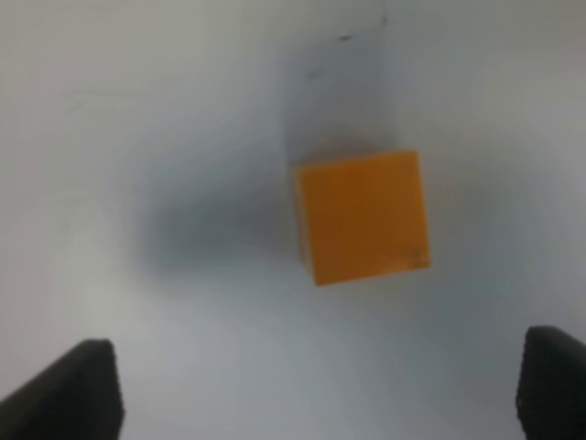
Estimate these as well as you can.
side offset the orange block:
right: 0.021m
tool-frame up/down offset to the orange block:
up: 0.006m
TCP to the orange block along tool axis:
0.070m
